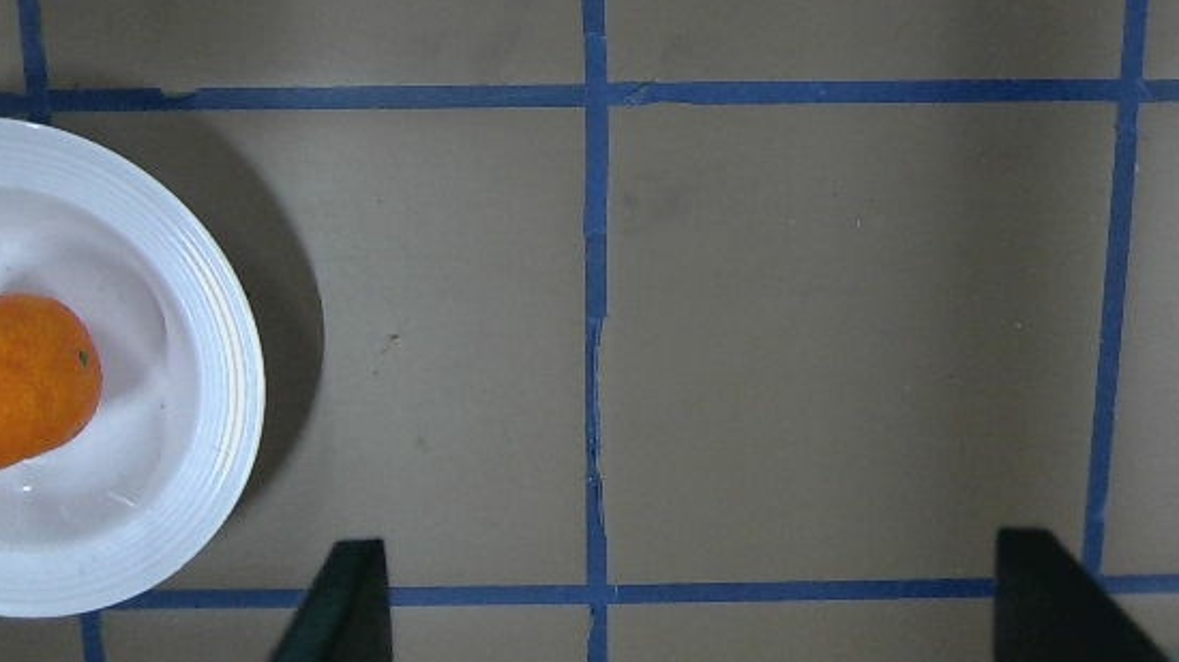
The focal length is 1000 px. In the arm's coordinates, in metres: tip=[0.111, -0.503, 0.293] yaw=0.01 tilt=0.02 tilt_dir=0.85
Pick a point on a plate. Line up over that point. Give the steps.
Plate: pixel (33, 208)
Spot straight below the gripper: (629, 262)
Offset right in the image ≈ -0.256 m
Offset up in the image ≈ 0.034 m
Image right, in the arm's axes = (cos(yaw), sin(yaw)) = (cos(0.01), sin(0.01)) = (1.000, 0.010)
Image up, in the arm's axes = (-sin(yaw), cos(yaw)) = (-0.010, 1.000)
Move = offset right × image right + offset up × image up = -0.256 × (1.000, 0.010) + 0.034 × (-0.010, 1.000) = (-0.256, 0.031) m
Target = tip + move = (0.111, -0.503) + (-0.256, 0.031) = (-0.145, -0.472) m
Distance to move = √((-0.256)² + 0.031²) = 0.258 m
Lined up already (within 0.02 m)? 0.258 ≥ 0.02, so no
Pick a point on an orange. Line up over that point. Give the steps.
Orange: pixel (9, 363)
Spot straight below the gripper: (629, 262)
Offset right in the image ≈ -0.250 m
Offset up in the image ≈ -0.025 m
Image right, in the arm's axes = (cos(yaw), sin(yaw)) = (cos(0.01), sin(0.01)) = (1.000, 0.010)
Image up, in the arm's axes = (-sin(yaw), cos(yaw)) = (-0.010, 1.000)
Move = offset right × image right + offset up × image up = -0.250 × (1.000, 0.010) + (-0.025) × (-0.010, 1.000) = (-0.250, -0.028) m
Target = tip + move = (0.111, -0.503) + (-0.250, -0.028) = (-0.139, -0.531) m
Distance to move = √((-0.250)² + (-0.028)²) = 0.252 m
Lined up already (within 0.02 m)? 0.252 ≥ 0.02, so no
